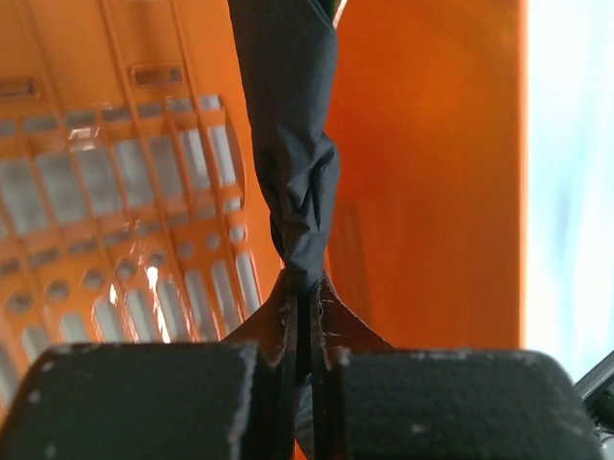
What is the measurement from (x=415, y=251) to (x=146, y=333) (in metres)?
0.154

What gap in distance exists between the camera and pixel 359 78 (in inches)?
6.10

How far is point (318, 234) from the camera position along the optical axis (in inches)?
4.37

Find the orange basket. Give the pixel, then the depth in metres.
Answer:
(432,191), 0.144 metres

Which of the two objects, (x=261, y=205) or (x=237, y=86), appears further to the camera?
(x=261, y=205)

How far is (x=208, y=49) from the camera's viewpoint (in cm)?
20.1

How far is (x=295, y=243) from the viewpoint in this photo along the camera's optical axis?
109 mm

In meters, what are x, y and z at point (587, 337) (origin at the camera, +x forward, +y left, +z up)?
(0.621, -0.470, -0.181)

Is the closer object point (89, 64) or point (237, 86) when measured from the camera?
point (89, 64)

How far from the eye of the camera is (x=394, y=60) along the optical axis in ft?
0.454

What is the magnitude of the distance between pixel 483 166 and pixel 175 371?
0.396 ft

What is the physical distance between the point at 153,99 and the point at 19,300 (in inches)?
4.55

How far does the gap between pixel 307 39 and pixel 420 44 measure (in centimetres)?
5.7

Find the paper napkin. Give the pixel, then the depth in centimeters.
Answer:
(288, 143), 10.2 centimeters

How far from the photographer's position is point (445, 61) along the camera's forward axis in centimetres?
12.4

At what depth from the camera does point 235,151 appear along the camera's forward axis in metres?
0.220

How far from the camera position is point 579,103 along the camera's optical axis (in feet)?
1.556

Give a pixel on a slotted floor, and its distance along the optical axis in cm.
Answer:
(114, 231), 19.3 cm

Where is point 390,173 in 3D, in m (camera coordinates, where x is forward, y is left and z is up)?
(0.158, -0.035, 0.024)

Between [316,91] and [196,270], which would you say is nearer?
[316,91]
